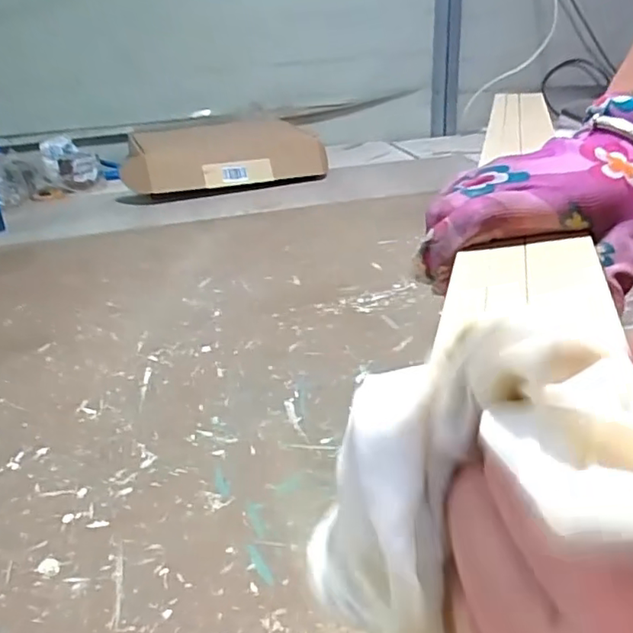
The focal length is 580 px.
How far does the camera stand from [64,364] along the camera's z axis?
1.991 feet

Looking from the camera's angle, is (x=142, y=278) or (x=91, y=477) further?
(x=142, y=278)

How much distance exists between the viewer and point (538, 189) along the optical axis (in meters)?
0.282

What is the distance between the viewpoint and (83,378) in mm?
579

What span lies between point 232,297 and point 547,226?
0.512 m

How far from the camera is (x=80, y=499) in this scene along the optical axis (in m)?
0.424

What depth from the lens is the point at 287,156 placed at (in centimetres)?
123.3

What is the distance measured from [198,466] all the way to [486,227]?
0.293 m

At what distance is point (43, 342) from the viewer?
0.663 m

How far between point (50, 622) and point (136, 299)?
0.473m

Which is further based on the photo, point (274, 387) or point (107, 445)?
point (274, 387)

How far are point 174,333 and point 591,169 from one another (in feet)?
1.567

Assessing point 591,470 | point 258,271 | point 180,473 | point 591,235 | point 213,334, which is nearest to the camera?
point 591,470

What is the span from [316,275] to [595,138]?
49.4cm

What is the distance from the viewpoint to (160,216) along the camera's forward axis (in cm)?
120.8

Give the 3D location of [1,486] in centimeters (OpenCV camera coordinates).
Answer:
(-24.0, 13.0, 44.4)

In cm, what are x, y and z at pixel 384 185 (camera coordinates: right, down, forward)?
(15.5, -29.8, 132.3)

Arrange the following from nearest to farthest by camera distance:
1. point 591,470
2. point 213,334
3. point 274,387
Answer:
point 591,470, point 274,387, point 213,334

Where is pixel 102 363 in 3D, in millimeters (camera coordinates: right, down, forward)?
(-223, 49, 607)

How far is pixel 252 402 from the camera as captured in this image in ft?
1.716

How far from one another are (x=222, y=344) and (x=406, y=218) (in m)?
0.505

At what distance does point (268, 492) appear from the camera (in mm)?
420

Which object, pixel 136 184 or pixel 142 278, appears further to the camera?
pixel 136 184
